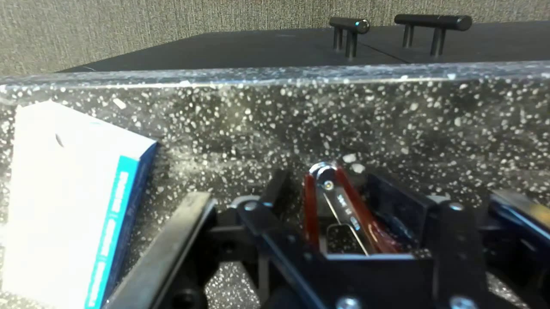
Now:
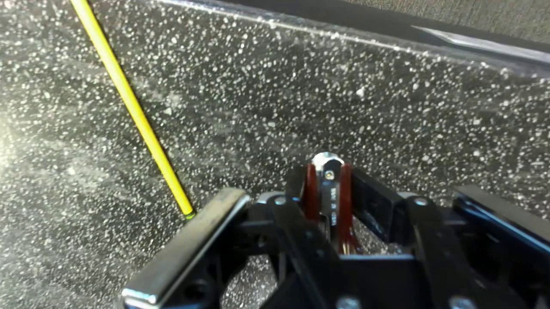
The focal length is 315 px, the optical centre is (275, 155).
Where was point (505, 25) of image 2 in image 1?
out of view
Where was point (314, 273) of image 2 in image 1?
on the gripper
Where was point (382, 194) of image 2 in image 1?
on the gripper
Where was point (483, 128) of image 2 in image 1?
out of view
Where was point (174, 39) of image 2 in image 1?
out of view
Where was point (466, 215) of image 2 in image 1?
on the gripper
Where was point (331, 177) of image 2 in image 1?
moved
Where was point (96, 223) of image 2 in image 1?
out of view
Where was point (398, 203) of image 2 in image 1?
on the gripper
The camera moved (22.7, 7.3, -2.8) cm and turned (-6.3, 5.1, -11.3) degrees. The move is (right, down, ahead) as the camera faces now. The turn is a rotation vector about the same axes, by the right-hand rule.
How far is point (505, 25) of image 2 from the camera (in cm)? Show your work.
Same point in image 1: out of view, so can't triangulate
Depth ≈ 95.8 cm
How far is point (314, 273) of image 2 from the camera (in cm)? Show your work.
Same point in image 1: it moves with the camera, so can't triangulate
Depth ≈ 8.0 cm
